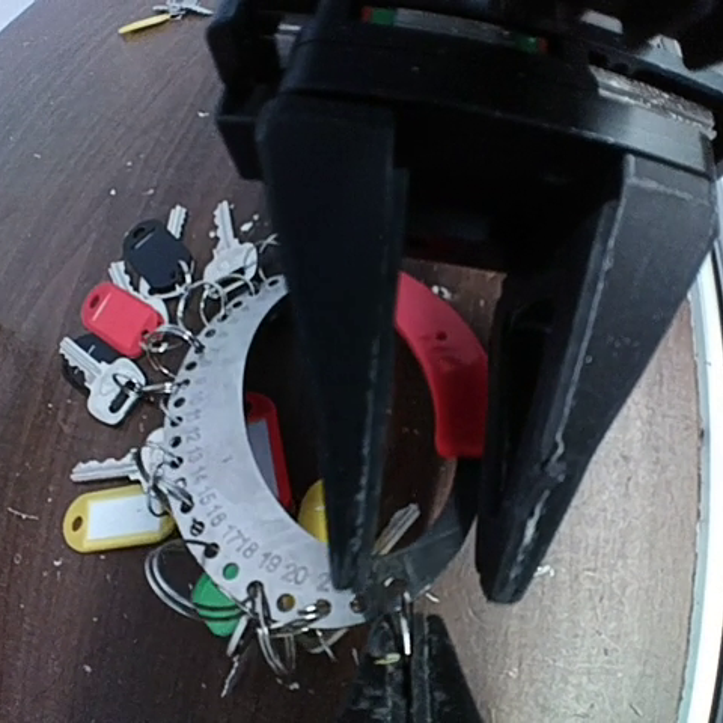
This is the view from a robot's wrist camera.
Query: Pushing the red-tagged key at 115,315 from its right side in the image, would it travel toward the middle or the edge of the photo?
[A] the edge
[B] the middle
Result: [A]
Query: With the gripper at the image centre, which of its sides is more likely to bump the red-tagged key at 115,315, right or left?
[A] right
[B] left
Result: [B]
